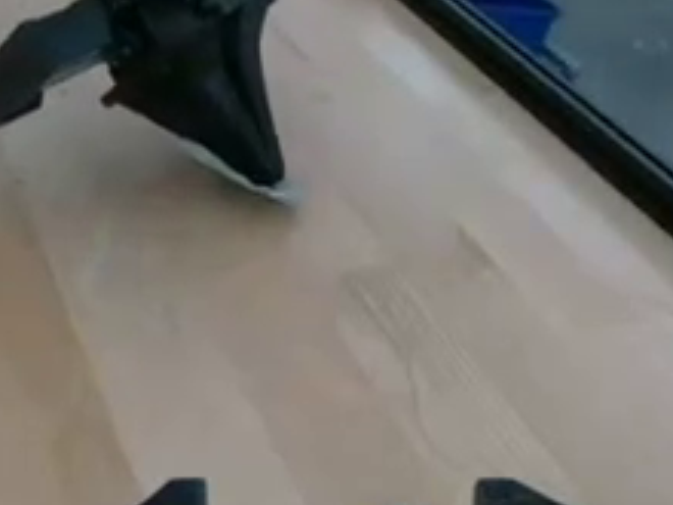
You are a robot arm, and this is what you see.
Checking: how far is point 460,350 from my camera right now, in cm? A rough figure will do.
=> I'd estimate 37 centimeters.
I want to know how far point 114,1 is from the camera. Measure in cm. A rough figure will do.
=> 37 centimeters, roughly.
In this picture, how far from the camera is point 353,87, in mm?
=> I'd say 548 millimeters.
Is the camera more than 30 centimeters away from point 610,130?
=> Yes.
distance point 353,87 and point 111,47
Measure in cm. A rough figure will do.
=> It comes to 20 centimeters.
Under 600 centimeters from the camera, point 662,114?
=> Yes.
